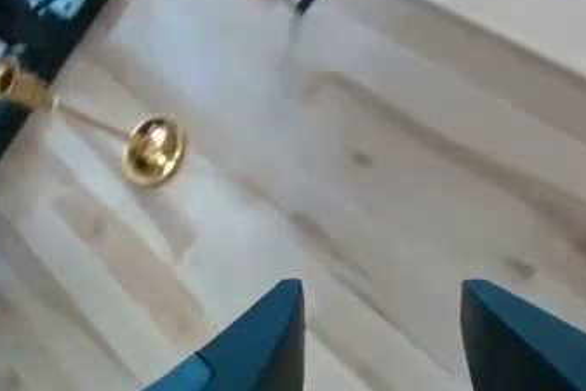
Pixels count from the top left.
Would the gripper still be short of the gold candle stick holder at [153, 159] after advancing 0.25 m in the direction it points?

Yes.

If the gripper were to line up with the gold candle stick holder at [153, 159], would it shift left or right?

Left.

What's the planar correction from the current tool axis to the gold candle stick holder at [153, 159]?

0.183 m to the left; 0.079 m down.

